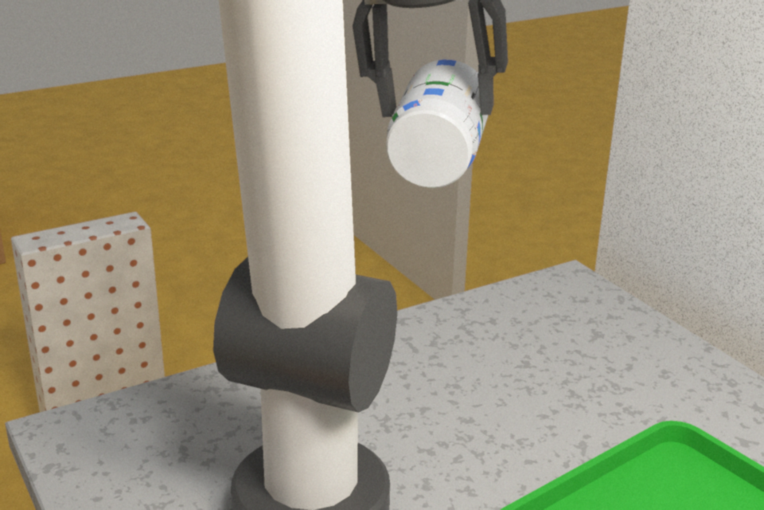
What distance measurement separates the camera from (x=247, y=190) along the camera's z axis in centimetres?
65.0

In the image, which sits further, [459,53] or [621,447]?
[459,53]

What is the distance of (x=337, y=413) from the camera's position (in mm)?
738

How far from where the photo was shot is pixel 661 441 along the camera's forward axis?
899 mm

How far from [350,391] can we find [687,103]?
569 millimetres

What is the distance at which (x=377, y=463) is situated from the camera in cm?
81.8

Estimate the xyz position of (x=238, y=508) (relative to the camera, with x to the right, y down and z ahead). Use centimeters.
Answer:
(-10.9, 19.2, 77.3)

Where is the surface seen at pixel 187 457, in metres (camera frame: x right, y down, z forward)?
(-0.167, 0.174, 0.875)

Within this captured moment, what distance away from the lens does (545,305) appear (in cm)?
111.9

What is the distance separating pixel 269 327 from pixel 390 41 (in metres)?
2.330

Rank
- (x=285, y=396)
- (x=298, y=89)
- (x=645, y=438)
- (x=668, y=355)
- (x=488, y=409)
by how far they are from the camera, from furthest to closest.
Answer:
(x=668, y=355) → (x=488, y=409) → (x=645, y=438) → (x=285, y=396) → (x=298, y=89)

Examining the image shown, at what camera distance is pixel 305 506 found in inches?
30.21

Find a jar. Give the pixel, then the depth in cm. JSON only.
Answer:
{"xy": [436, 124], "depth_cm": 89.2}

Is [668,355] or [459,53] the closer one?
[668,355]

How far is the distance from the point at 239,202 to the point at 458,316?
2.627 meters

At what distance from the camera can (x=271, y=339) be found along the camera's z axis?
0.697m

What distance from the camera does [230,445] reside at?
2.922 ft

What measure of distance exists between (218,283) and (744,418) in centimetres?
232.3
